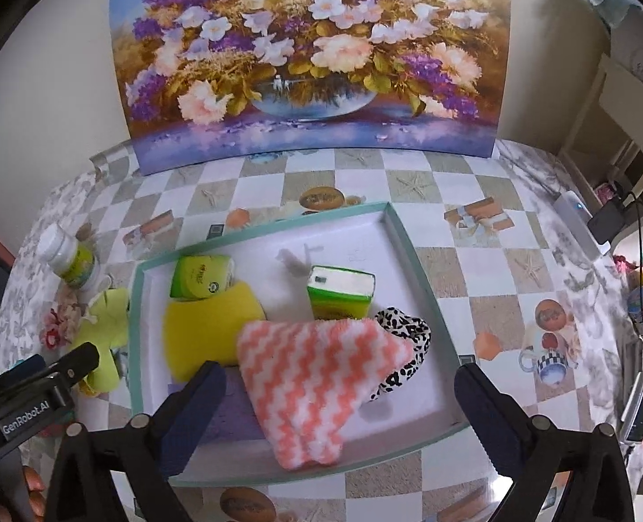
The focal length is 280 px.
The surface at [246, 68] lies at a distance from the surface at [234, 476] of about 18.4 inches.
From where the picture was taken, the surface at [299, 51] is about 11.2 inches away.
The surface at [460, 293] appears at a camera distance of 10.0 inches.
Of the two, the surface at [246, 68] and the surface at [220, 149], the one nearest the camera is the surface at [246, 68].
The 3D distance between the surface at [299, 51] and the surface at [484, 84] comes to 10.3 inches.
